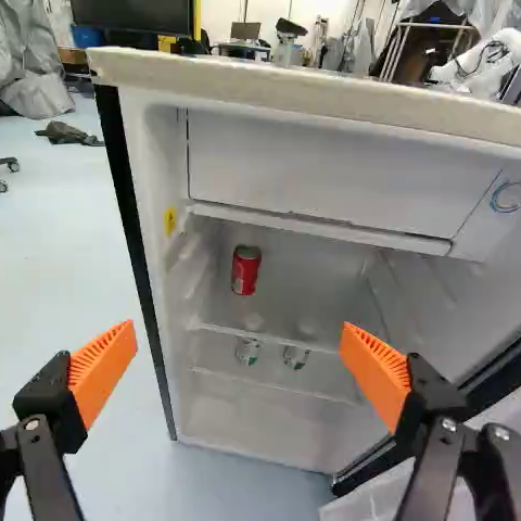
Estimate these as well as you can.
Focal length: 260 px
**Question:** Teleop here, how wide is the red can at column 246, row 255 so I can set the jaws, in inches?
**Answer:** 2.1in

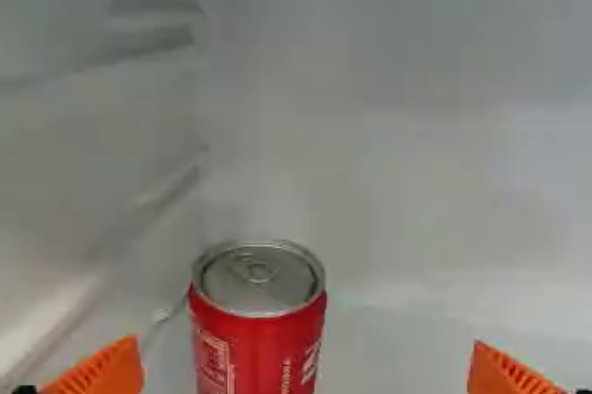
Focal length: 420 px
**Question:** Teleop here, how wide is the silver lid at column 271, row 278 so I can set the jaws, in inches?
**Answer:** 2.1in

